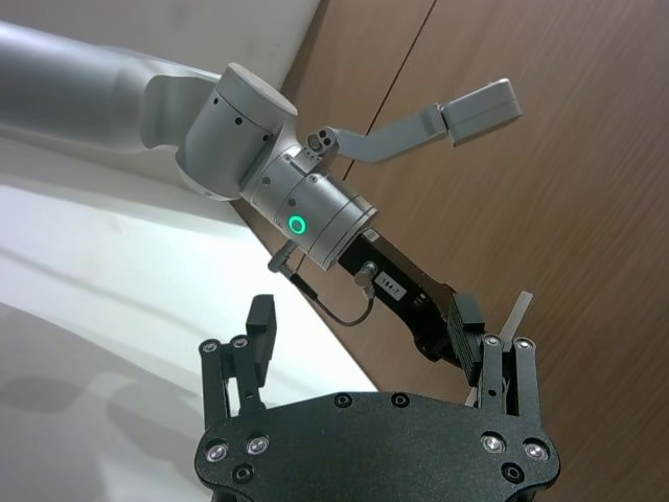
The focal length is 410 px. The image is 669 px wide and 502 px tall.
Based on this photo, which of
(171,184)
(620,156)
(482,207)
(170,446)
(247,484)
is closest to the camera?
(247,484)

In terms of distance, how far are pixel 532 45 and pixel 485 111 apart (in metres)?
0.450

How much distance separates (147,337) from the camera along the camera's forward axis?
49.9 centimetres

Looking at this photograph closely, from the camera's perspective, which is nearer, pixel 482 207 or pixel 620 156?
pixel 620 156

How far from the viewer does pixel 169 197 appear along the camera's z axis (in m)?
1.115

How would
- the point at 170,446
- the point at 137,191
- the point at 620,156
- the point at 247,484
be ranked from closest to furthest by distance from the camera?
the point at 247,484, the point at 170,446, the point at 620,156, the point at 137,191

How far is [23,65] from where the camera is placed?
0.892ft

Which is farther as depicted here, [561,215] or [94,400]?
[561,215]

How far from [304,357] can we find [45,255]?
0.392m

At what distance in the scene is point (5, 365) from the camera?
363mm

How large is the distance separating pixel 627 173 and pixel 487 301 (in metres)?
0.234

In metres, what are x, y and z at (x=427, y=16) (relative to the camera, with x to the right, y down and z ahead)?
(0.176, -0.455, 0.792)

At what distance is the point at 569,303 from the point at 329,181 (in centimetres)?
37.9

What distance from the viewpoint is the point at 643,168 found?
459 millimetres

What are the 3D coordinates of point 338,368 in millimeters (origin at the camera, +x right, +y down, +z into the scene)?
(2, 188, 651)

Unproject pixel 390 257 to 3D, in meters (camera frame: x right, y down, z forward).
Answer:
(0.036, 0.005, 0.280)

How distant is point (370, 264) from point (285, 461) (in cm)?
18.1

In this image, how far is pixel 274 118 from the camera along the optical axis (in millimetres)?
280

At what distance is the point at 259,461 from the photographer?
106mm

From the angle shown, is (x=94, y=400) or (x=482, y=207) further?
(x=482, y=207)

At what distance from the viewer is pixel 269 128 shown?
28.2 centimetres

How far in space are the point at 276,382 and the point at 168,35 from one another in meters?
1.022

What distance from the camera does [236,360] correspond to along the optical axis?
0.153m
